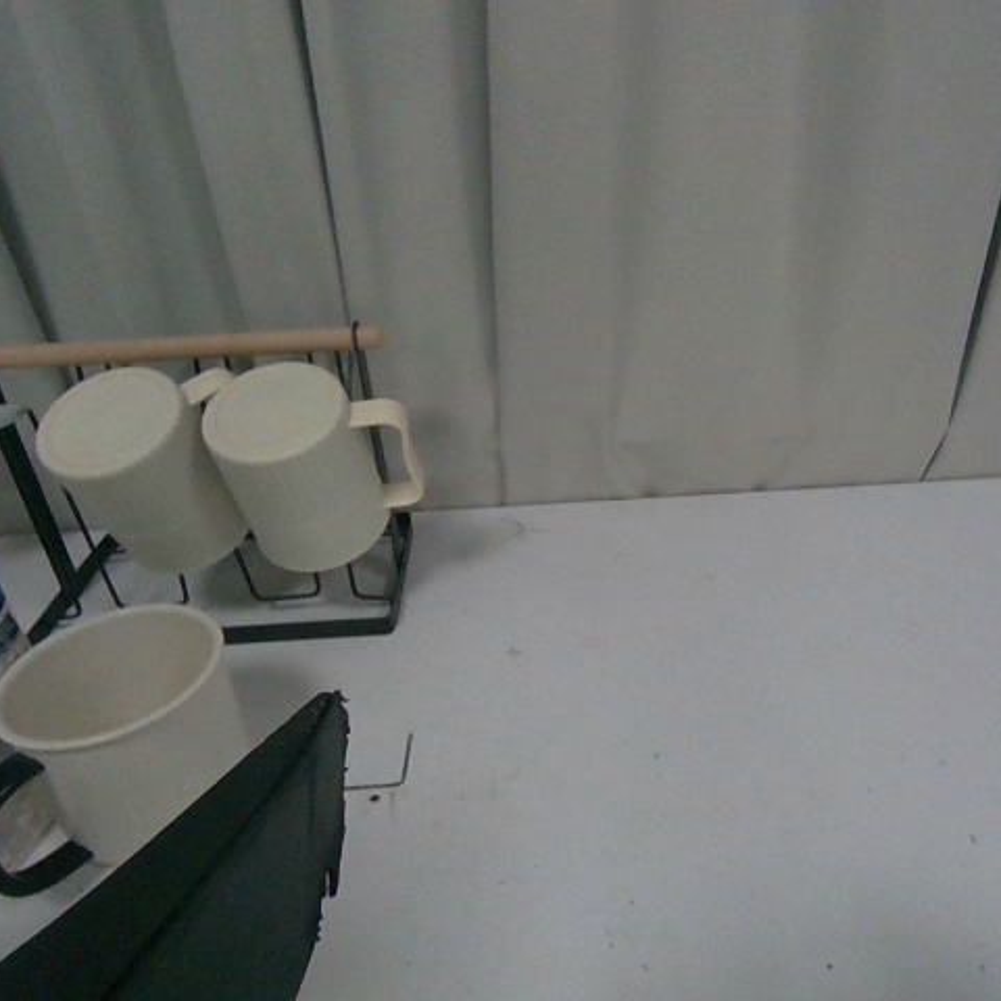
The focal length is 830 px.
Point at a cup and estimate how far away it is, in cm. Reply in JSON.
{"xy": [284, 432], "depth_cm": 42.8}
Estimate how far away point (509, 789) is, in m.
0.420
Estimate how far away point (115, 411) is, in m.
0.434
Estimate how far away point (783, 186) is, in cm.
52.1
